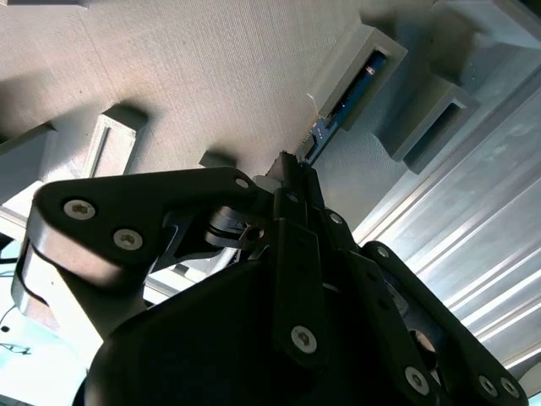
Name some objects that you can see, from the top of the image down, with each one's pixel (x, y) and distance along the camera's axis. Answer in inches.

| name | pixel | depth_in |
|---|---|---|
| gray plastic block | [354, 48] | 4.8 |
| gray plastic block | [440, 107] | 4.9 |
| gray plastic block | [119, 130] | 5.9 |
| gray plastic block | [21, 157] | 5.9 |
| gray plastic block | [210, 159] | 6.4 |

